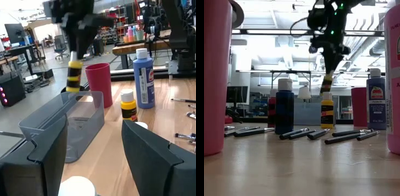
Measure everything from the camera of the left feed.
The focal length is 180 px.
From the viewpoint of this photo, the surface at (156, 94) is 59.8 centimeters away.
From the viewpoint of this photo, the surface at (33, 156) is 6.0 centimeters away.
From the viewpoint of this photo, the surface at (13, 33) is 365.6 centimeters away.
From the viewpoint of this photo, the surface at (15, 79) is 338.4 centimeters away.
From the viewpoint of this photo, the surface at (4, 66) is 356.1 centimeters away.
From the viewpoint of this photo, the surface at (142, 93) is 50.2 centimeters away.
